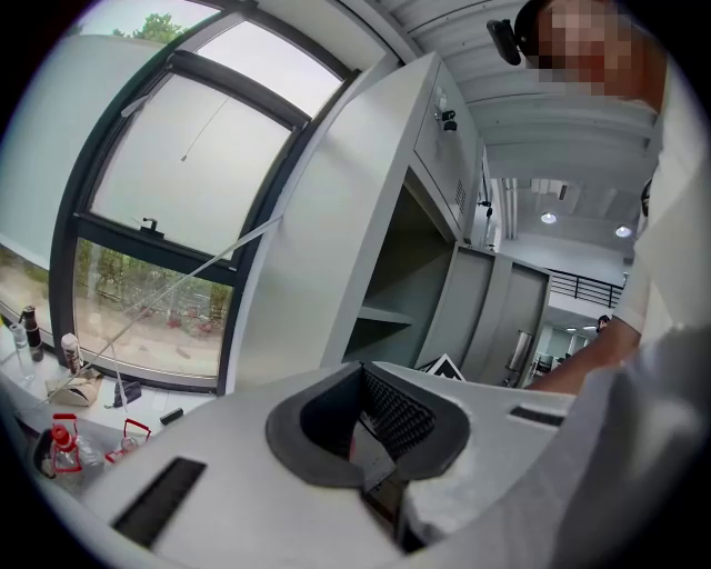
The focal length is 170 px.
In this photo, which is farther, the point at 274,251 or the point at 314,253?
the point at 274,251

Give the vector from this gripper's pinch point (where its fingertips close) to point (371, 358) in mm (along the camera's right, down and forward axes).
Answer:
(33, 173, 352)

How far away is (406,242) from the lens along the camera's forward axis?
48.3cm

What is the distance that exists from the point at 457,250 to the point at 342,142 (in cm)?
36.6

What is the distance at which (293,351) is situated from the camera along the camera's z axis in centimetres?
21.3

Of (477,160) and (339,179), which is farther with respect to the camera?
(477,160)

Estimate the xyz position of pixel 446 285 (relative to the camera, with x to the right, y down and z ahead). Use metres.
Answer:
(0.201, 0.009, 0.356)

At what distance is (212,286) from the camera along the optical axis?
0.612m

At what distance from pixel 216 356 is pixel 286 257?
2.593 ft

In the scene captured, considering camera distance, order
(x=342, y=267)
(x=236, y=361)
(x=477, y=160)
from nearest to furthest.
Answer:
(x=342, y=267) → (x=477, y=160) → (x=236, y=361)

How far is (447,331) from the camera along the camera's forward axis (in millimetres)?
345

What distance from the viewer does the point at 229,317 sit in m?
0.636

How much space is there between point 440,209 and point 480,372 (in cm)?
35.5

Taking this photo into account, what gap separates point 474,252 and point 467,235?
71 millimetres

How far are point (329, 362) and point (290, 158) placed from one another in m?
0.876

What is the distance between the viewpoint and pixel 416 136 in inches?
7.65

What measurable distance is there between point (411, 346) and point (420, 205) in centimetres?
32.2

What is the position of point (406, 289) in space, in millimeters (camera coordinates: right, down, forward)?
(132, 23, 447)

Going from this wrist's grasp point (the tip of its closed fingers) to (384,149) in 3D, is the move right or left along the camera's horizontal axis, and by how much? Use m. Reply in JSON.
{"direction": "right", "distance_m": 0.029}

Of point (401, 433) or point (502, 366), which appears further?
point (502, 366)

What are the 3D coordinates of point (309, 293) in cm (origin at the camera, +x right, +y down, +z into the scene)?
(-6.5, 1.8, 22.2)

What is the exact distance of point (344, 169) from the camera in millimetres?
258

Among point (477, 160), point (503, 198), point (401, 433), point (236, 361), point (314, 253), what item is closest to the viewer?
point (401, 433)

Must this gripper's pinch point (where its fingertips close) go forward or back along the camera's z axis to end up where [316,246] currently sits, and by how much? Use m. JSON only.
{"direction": "forward", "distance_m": 0.137}

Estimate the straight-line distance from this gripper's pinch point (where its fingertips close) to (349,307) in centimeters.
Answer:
7.5

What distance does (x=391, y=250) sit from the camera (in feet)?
1.691

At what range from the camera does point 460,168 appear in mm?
316
